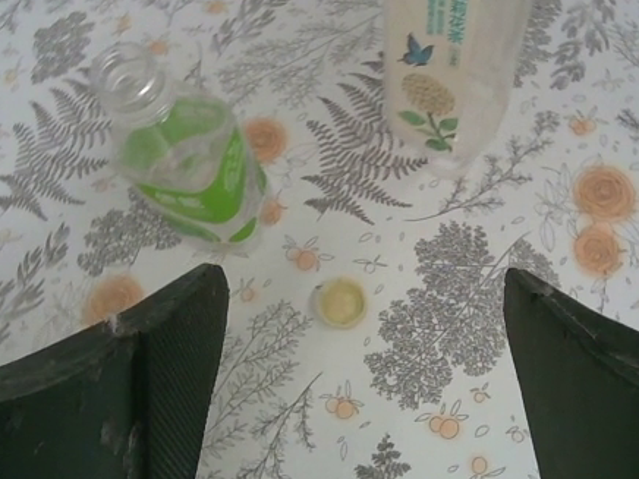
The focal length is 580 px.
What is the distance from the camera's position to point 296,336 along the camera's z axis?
357 mm

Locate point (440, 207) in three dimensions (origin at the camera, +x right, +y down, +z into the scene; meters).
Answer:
(0.080, -0.021, 0.373)

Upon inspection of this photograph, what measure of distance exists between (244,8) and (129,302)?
25.2 centimetres

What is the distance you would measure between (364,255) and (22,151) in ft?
0.899

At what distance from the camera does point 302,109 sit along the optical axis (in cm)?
41.9

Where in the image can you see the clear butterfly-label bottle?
[459, 28]

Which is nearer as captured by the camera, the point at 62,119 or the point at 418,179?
the point at 418,179

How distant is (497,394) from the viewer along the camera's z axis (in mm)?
326

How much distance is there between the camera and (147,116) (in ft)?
0.850

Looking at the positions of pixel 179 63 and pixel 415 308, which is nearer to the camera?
pixel 415 308

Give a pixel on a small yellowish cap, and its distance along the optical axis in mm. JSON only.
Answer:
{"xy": [342, 302], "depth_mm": 360}

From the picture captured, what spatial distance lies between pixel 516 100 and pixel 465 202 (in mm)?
90

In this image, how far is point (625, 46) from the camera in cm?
39.8

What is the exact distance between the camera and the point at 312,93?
42.3 centimetres

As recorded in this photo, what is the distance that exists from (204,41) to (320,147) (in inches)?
5.58

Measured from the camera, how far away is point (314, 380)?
1.134 feet

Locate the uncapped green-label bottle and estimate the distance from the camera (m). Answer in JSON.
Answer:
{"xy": [181, 153], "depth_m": 0.276}

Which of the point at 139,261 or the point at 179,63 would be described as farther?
the point at 179,63

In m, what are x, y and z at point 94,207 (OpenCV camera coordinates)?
(-0.158, -0.023, 0.414)

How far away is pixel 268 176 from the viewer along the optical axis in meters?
0.402
